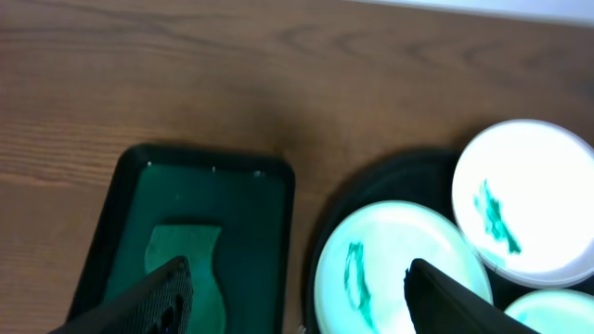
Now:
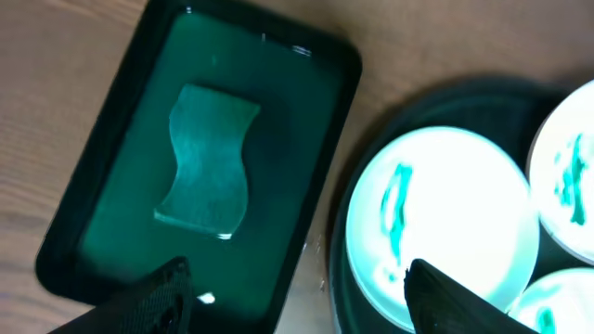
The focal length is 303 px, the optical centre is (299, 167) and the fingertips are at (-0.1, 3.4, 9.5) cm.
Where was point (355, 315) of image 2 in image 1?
out of view
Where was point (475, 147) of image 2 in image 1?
[408, 213]
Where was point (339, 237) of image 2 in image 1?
[313, 325]
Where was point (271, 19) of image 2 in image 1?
[216, 156]
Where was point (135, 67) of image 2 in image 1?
[111, 220]
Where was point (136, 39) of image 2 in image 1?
[110, 196]
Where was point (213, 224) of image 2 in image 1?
out of view
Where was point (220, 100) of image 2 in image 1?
[185, 231]
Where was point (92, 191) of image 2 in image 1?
out of view
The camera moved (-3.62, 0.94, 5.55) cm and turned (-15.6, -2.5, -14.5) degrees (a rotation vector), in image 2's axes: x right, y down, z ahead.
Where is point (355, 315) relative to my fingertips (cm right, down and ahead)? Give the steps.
Same point in image 1: out of view, so can't triangulate
Depth ≈ 27.0 cm
Right of the camera ≈ 5.1 cm
Down from the camera ≈ 13.4 cm
From the fingertips = (right, down, depth) - fingertips = (5.1, 13.4, 27.0) - (-0.1, 3.4, 9.5) = (5.2, 10.0, 17.5) cm
Between the fingers? no
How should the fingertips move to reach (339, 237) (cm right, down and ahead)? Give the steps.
Same point in image 1: (313, 325)
Lens distortion: small
Without the rotation = (313, 325) rotated by (15.6, 2.5, 14.5) degrees = (298, 232)
Shift in x = 298 - 339 = -41 px
Pixels from centre = 298 - 299 = -1 px
Depth = (focal length × move right - pixels from centre × move ahead) / shift = (303 × (-3.62) - (-1) × 5.55) / (-41) = (-1096.86 - (-5.55)) / (-41) = -1091.31 / (-41) = 26.6 cm
Right of the camera = (x - centre x) × depth / focal length = (339 - 299) × 26.6 / 303 = 3.5 cm
Down from the camera = (y - centre y) × depth / focal length = (237 - 167) × 26.6 / 303 = 6.1 cm
From the fingertips = (right, down, depth) - fingertips = (3.5, 6.1, 26.6) - (-0.1, 3.4, 9.5) = (3.6, 2.7, 17.1) cm
Between the fingers? no
